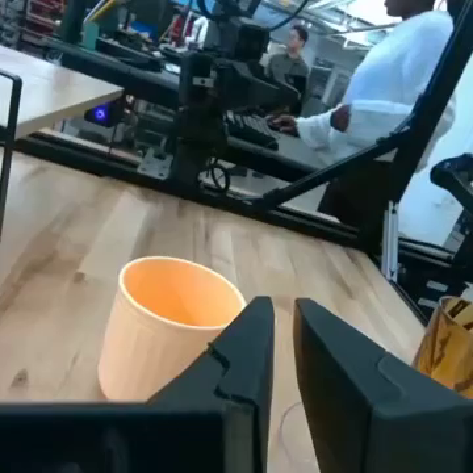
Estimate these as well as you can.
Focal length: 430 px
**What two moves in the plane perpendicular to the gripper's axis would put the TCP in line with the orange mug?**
Left by 0.057 metres, then down by 0.085 metres

